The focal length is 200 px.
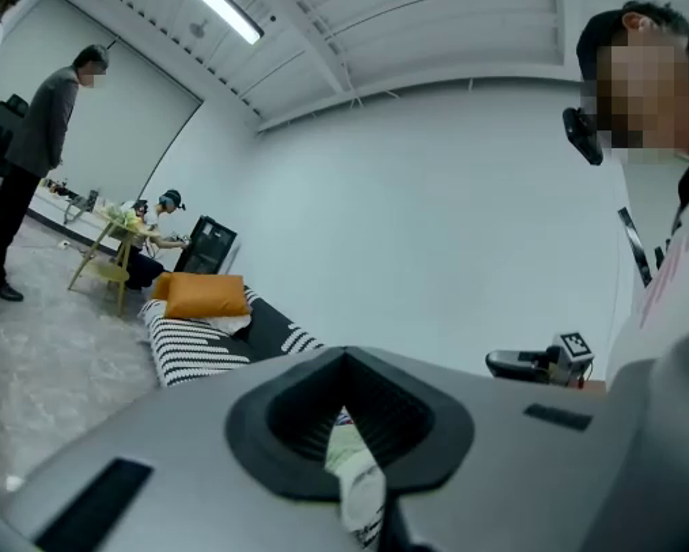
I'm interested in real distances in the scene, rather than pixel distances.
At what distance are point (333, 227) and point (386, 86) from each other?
1.209 metres

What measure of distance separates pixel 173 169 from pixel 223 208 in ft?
2.587

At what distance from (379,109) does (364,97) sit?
35.9 centimetres

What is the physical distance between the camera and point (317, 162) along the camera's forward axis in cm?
150.7

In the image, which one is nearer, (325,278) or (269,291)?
(325,278)

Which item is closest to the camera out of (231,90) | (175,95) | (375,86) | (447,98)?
(447,98)

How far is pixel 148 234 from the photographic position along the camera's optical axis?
40.66 inches

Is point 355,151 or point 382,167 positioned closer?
point 382,167

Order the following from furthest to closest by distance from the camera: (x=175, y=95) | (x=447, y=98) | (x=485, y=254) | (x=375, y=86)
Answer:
(x=175, y=95), (x=375, y=86), (x=447, y=98), (x=485, y=254)

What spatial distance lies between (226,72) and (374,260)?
278.6cm

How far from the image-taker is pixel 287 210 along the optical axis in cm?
151.8

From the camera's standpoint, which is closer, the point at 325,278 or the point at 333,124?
the point at 325,278

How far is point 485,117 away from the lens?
0.855 m

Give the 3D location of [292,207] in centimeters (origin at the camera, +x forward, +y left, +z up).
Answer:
(149.4, 40.3, 52.9)

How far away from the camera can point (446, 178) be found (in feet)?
3.038

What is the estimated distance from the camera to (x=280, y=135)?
6.861 feet

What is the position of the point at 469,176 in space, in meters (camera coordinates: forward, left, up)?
(0.865, -0.640, 0.487)

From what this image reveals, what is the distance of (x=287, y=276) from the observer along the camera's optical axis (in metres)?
1.305

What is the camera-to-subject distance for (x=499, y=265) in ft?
2.377

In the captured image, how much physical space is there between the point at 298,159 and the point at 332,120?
0.521 metres

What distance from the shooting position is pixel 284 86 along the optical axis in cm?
158.9

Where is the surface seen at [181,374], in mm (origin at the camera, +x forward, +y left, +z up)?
(618, 599, -389)

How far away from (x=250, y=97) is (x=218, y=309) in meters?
2.622
